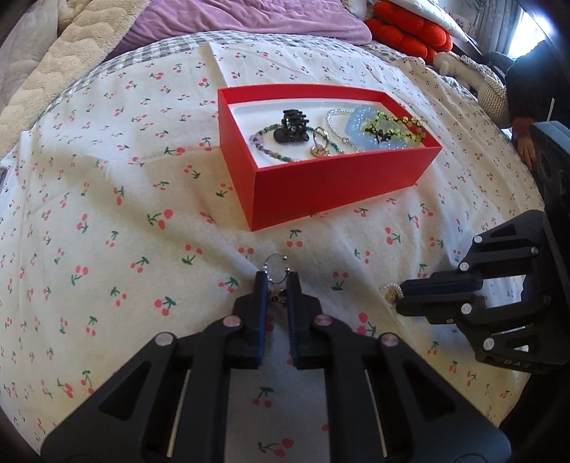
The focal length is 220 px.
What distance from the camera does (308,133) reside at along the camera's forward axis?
15.2cm

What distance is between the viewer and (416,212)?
0.551ft

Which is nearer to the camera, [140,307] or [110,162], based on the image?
[140,307]

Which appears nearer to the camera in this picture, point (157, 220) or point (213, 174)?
point (157, 220)

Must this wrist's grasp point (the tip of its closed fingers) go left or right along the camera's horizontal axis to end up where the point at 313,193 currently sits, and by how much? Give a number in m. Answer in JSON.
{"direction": "right", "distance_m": 0.023}

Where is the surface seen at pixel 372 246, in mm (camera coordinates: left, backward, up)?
(-68, -142, -15)

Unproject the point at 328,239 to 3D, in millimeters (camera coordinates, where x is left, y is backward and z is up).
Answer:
(-34, -141, -10)

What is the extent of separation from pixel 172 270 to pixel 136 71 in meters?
0.269

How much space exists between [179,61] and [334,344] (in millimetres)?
327

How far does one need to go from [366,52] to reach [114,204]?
2.007 ft

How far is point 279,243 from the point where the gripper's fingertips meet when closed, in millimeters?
24

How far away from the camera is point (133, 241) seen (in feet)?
0.389

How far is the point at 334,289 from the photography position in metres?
0.126

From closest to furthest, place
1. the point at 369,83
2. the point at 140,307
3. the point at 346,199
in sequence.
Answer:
the point at 140,307, the point at 346,199, the point at 369,83

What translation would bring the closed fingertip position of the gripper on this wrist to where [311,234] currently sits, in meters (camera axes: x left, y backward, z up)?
(-0.023, -0.010, 0.028)

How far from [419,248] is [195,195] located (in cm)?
17.5

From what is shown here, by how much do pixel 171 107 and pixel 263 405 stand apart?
0.873 feet

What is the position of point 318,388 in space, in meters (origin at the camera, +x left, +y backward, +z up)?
(-0.023, -0.092, -0.088)

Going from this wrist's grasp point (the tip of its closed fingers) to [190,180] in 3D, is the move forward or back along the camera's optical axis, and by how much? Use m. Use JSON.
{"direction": "forward", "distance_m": 0.021}

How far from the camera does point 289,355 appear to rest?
10.1 cm

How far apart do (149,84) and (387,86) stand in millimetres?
389

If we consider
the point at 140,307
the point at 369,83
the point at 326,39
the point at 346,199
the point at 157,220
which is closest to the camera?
the point at 140,307

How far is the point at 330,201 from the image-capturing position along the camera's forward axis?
145 mm

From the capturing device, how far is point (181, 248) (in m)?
0.121

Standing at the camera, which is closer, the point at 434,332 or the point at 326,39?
the point at 434,332

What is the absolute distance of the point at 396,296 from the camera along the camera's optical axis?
0.410 feet

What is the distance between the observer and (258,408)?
3.23 inches
